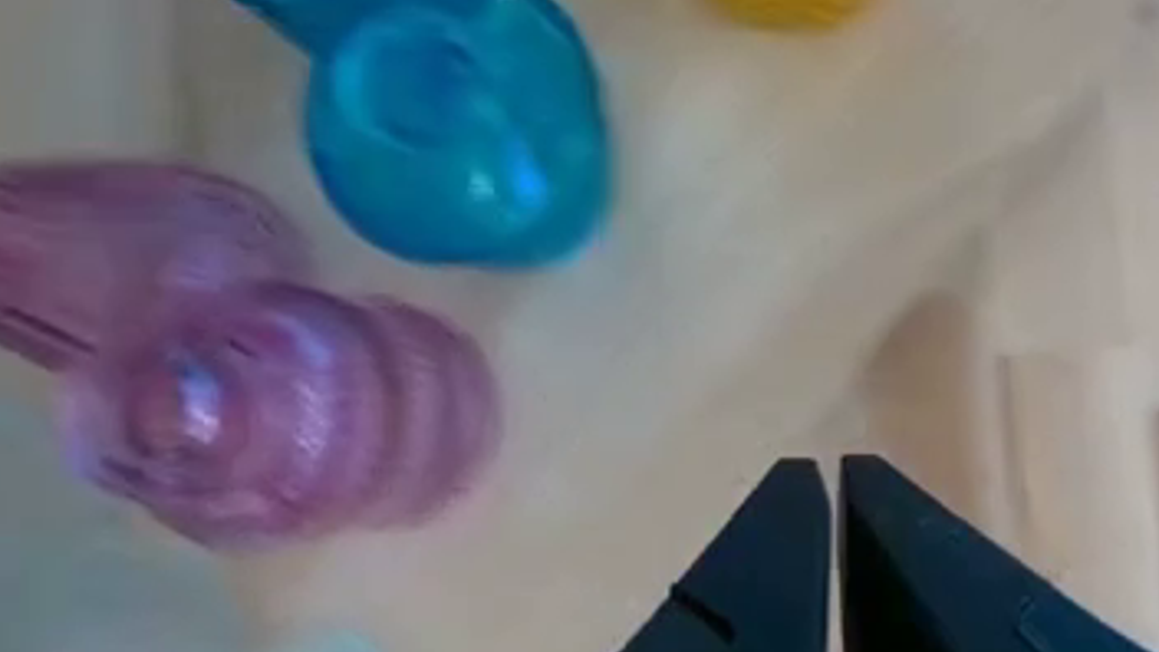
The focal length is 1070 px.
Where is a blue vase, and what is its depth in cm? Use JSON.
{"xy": [459, 136], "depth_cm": 23.2}
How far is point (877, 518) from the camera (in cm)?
8.8
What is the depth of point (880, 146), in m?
0.32
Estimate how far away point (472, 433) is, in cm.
30.3
